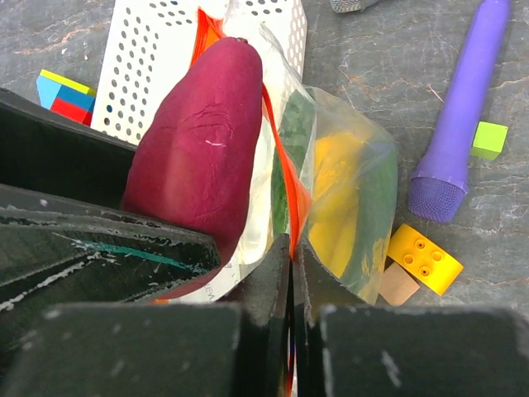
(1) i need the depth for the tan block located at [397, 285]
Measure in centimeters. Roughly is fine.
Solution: 31cm
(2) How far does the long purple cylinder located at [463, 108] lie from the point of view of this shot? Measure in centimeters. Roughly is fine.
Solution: 32cm
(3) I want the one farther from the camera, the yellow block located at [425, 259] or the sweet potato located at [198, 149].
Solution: the yellow block
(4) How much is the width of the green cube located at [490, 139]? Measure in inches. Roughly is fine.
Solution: 1in
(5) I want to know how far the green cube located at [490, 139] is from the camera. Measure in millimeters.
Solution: 314mm
